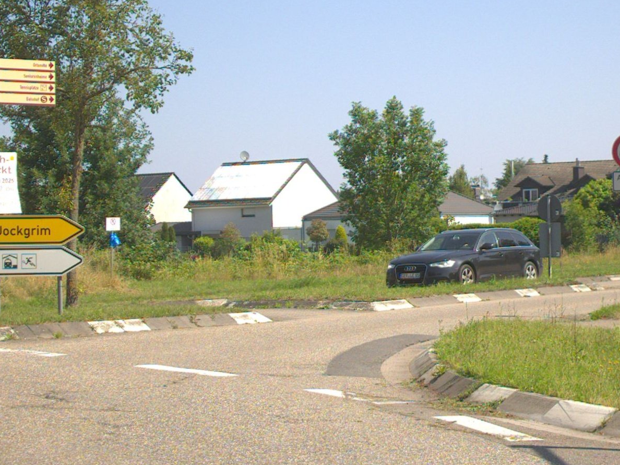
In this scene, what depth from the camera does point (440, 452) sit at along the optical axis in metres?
11.5

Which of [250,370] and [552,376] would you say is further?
[250,370]

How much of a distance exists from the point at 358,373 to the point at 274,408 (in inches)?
145

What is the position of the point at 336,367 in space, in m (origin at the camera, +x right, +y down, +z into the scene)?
(0.27, 1.39, 18.53)

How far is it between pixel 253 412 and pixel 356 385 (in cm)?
279

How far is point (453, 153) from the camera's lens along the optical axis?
6158cm

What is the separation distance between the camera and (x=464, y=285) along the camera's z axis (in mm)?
35017

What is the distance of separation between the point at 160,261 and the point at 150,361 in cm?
3099

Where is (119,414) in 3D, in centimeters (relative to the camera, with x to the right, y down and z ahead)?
(-146, 139, 1382)

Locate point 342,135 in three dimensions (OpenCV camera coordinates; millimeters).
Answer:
(1117, -3359, 62685)

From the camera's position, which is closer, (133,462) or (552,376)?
(133,462)

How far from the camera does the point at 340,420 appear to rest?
13.4 metres

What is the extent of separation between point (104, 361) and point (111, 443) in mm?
6804

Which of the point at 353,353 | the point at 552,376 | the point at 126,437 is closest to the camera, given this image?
the point at 126,437

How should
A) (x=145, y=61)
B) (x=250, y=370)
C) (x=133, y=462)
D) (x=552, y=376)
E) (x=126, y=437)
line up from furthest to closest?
1. (x=145, y=61)
2. (x=250, y=370)
3. (x=552, y=376)
4. (x=126, y=437)
5. (x=133, y=462)

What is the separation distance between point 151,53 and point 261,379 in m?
9.29

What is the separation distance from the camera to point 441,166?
204 ft

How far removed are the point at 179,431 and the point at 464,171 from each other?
49.7m

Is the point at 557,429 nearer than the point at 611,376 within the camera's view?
Yes

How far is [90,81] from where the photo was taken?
82.8 feet

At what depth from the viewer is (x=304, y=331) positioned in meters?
24.1

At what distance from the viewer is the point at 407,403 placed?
1468 centimetres

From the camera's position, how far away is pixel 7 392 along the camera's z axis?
15183 millimetres
